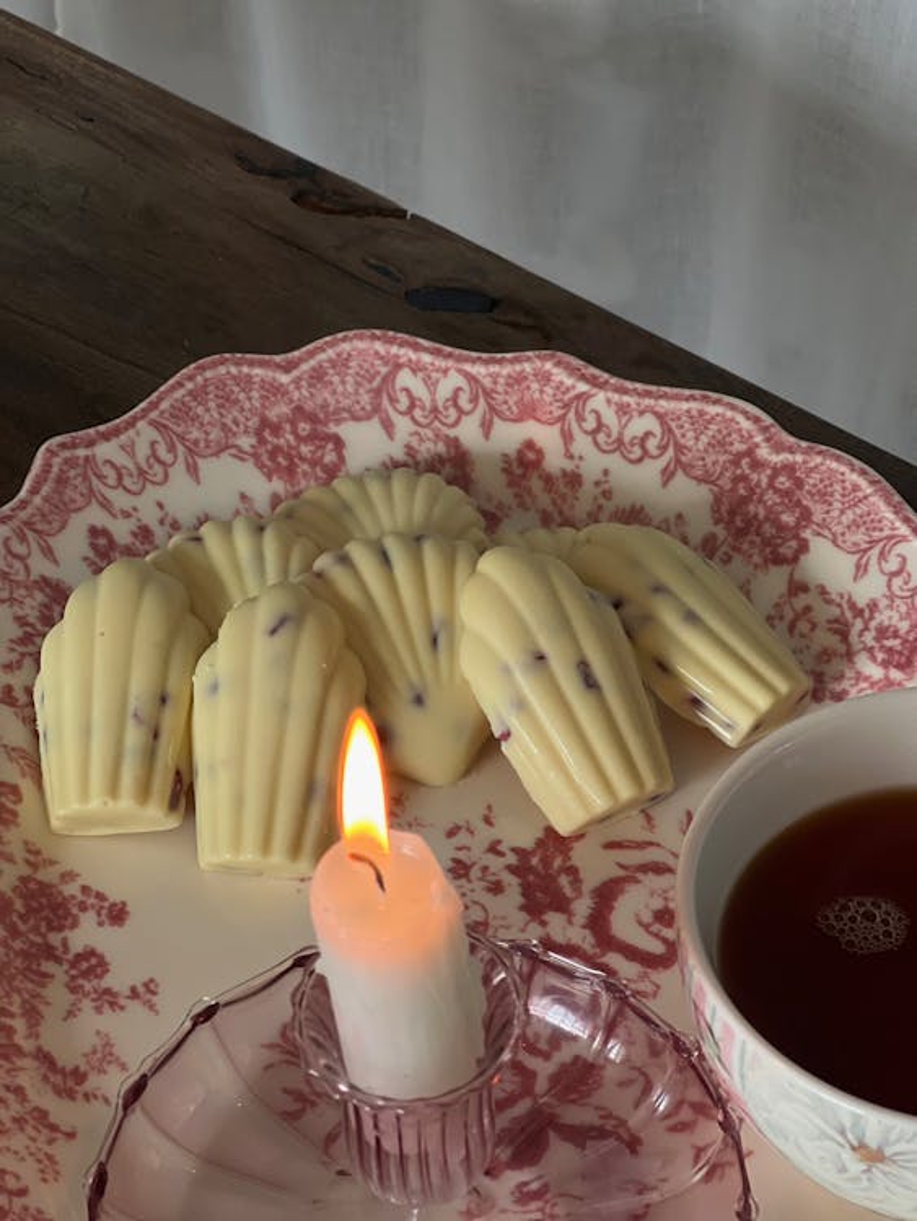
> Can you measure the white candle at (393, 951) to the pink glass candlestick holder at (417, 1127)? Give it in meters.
Approx. 0.041 m.
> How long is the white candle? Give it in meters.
Approx. 0.054 m.
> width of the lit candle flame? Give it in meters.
Approx. 0.007 m.
